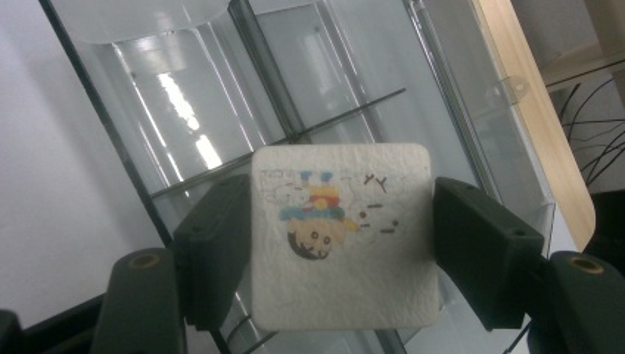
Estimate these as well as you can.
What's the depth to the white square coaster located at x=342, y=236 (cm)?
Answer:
8.7
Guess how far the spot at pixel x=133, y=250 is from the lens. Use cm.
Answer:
11.5
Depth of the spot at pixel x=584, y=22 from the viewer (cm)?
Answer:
147.8
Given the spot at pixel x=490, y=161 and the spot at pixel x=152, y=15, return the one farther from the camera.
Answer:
spot at pixel x=490, y=161
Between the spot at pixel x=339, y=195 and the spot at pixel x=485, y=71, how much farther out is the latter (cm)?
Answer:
13.4
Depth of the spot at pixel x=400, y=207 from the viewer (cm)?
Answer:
8.8
